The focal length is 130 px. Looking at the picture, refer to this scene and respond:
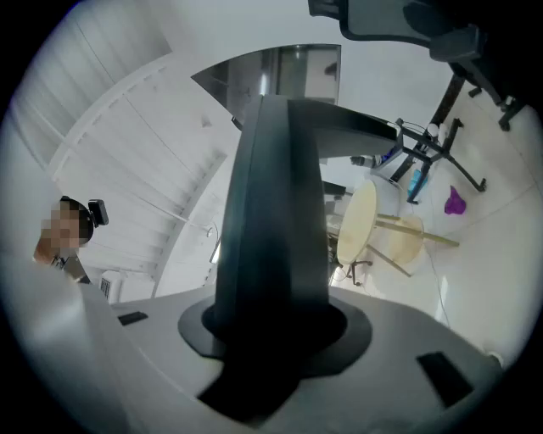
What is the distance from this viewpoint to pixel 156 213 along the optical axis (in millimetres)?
1338

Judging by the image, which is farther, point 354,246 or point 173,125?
point 173,125

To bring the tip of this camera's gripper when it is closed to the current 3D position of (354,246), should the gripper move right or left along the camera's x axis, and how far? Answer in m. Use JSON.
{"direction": "right", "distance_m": 0.442}

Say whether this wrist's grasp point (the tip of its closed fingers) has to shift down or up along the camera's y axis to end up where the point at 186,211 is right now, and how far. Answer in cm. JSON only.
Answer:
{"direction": "up", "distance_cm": 8.8}

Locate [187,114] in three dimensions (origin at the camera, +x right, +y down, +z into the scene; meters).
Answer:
(-1.151, -1.337, 1.244)

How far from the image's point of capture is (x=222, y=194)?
2480 millimetres

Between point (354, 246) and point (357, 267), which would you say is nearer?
point (354, 246)

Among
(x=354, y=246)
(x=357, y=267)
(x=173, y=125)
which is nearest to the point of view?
(x=354, y=246)

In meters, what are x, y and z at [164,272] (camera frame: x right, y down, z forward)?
(-1.579, 0.846, 1.396)

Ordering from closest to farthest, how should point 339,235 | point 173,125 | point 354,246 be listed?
point 354,246
point 339,235
point 173,125

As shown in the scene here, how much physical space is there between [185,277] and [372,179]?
342.4 cm

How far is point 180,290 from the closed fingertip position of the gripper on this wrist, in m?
2.977

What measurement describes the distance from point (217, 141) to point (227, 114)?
2.158ft

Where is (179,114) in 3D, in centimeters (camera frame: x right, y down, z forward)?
(-120.6, -126.5, 114.9)

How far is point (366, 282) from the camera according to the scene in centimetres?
127.0

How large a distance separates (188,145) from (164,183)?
0.630m

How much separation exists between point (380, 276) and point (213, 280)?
3.165 m

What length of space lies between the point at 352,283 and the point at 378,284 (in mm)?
684

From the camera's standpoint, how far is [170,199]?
1487 mm

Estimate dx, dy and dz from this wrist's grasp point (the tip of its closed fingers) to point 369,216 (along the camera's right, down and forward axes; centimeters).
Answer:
(47.6, -3.9, 43.4)

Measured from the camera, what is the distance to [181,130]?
127.8 cm

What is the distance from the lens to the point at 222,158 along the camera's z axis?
6.637 feet

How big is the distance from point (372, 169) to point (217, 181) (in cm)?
233.1

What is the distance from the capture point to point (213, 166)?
1.981 m

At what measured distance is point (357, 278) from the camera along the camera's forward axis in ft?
5.002

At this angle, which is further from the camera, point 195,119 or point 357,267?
point 357,267

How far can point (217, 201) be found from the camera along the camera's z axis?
240.5 cm
